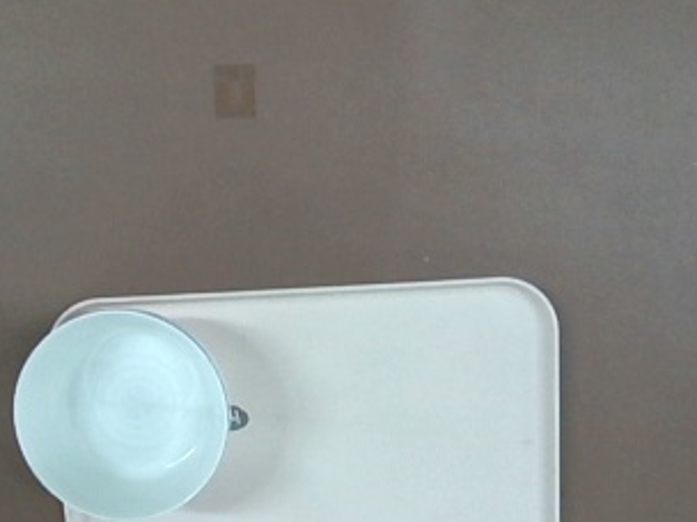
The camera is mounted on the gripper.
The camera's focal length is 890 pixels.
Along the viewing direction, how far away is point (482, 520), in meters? 0.544m
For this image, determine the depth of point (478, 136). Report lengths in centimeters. 53.8cm
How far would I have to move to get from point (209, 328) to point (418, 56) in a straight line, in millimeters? 201mm
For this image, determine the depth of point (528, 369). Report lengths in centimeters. 54.1cm
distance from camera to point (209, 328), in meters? 0.539m
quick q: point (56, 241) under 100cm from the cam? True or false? true
